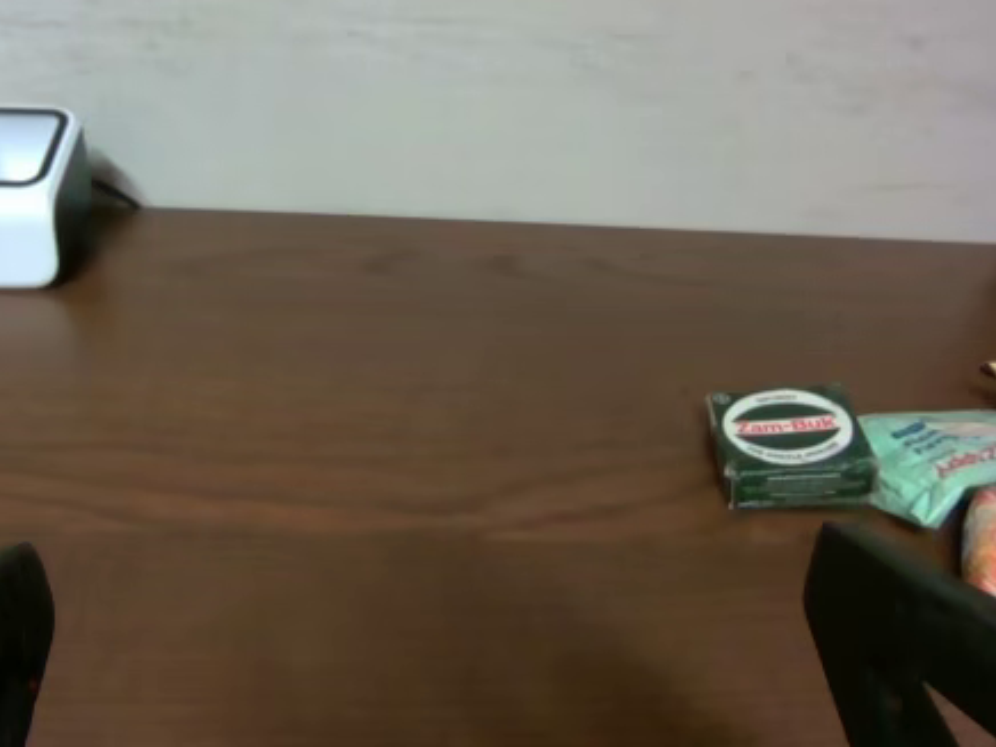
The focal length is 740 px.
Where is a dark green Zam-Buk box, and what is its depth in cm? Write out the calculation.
Pixel: (798, 462)
Edges: (718, 452), (867, 443)
Size in the image = √((867 − 718)² + (452 − 443)²) = 149 px
Real size ≈ 6.9 cm
Depth = focal length × real size ÷ size in the image = 740 × 6.9 ÷ 149 = 34.3 cm
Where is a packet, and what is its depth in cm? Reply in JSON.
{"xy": [956, 451], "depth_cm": 34.7}
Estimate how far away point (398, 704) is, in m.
0.256
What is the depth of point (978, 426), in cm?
37.3
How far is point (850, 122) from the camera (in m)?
0.594
